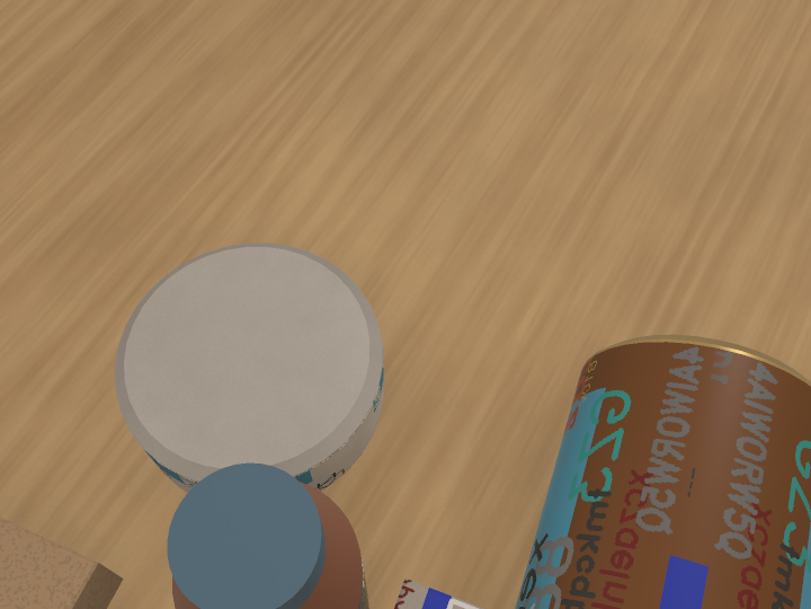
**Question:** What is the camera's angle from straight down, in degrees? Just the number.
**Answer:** 28

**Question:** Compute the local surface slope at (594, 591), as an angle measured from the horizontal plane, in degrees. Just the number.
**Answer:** 37

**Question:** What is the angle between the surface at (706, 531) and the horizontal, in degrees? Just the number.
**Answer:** 4

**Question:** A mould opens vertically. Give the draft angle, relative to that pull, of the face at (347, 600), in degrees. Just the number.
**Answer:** 22

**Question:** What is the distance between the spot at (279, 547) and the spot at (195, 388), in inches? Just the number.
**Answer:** 4.2

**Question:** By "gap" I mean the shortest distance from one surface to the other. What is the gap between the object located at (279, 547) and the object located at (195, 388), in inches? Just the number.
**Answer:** 0.5

